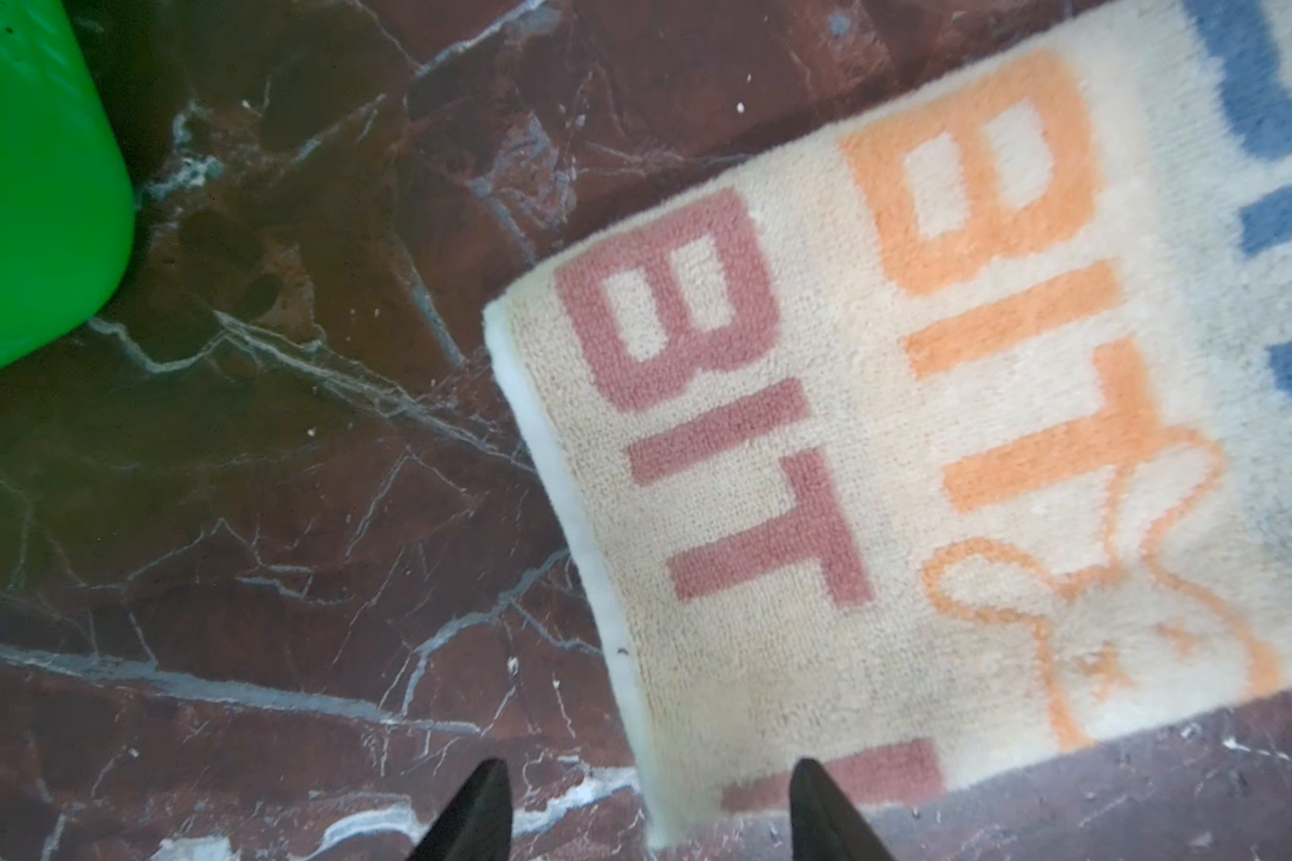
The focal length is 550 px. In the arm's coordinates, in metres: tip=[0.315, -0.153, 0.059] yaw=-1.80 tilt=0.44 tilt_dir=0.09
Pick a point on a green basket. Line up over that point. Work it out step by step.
Green basket: at (3, 187)
Spot straight below the gripper: (666, 709)
Gap right in the picture ≈ -0.146 m
Gap up in the picture ≈ 0.111 m
Picture right, in the arm's axes = (cos(yaw), sin(yaw)) = (cos(-1.80), sin(-1.80)) = (-0.227, -0.974)
Picture up, in the arm's axes = (-sin(yaw), cos(yaw)) = (0.974, -0.227)
Move = gap right × picture right + gap up × picture up = -0.146 × (-0.227, -0.974) + 0.111 × (0.974, -0.227) = (0.141, 0.117) m
New position = tip + move = (0.315, -0.153) + (0.141, 0.117) = (0.456, -0.036) m
Distance to move = √(0.141² + 0.117²) = 0.183 m
Lined up before the move (within 0.02 m)? 0.183 ≥ 0.02, so no
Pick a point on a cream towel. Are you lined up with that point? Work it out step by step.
Cream towel: at (973, 409)
Spot straight below the gripper: (666, 709)
Gap right in the picture ≈ 0.066 m
Gap up in the picture ≈ 0.065 m
Picture right, in the arm's axes = (cos(yaw), sin(yaw)) = (cos(-1.80), sin(-1.80)) = (-0.227, -0.974)
Picture up, in the arm's axes = (-sin(yaw), cos(yaw)) = (0.974, -0.227)
Move = gap right × picture right + gap up × picture up = 0.066 × (-0.227, -0.974) + 0.065 × (0.974, -0.227) = (0.048, -0.079) m
New position = tip + move = (0.315, -0.153) + (0.048, -0.079) = (0.363, -0.232) m
Distance to move = √(0.048² + (-0.079)²) = 0.092 m
Lined up (within 0.02 m)? 0.092 ≥ 0.02, so no
